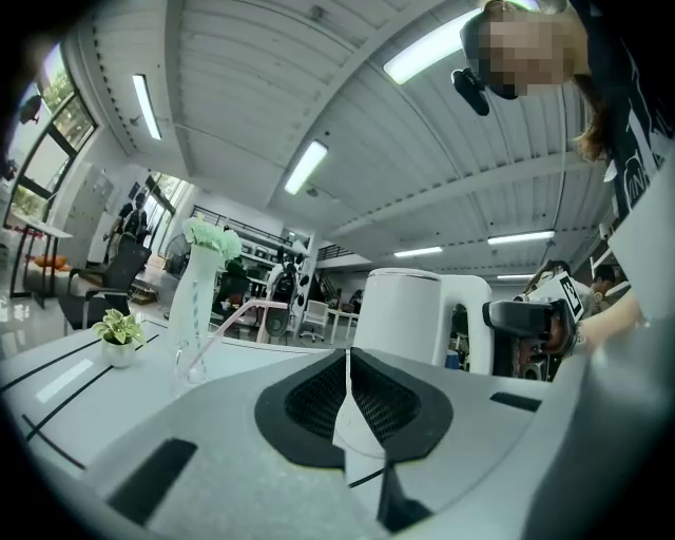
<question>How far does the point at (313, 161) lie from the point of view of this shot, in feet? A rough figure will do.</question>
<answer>I'd say 5 feet.</answer>
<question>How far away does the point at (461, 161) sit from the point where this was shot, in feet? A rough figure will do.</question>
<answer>Approximately 5 feet.</answer>
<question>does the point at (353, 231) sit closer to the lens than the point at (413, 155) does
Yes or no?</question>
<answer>no</answer>
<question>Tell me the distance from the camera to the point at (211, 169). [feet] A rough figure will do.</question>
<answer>The depth is 8 feet.</answer>
